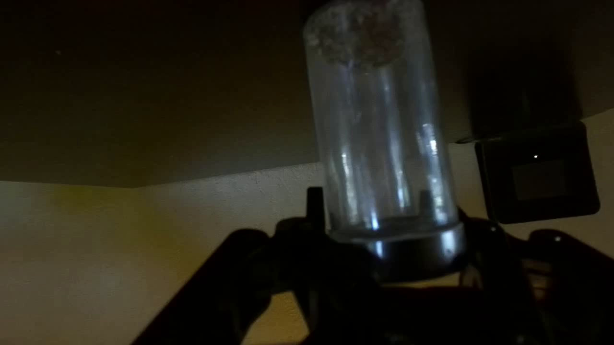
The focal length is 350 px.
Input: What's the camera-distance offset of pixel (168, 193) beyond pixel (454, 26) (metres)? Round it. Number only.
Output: 0.43
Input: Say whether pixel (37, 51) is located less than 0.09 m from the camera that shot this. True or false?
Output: false
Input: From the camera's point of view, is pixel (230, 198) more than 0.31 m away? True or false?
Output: true
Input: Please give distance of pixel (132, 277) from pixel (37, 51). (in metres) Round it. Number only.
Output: 0.57
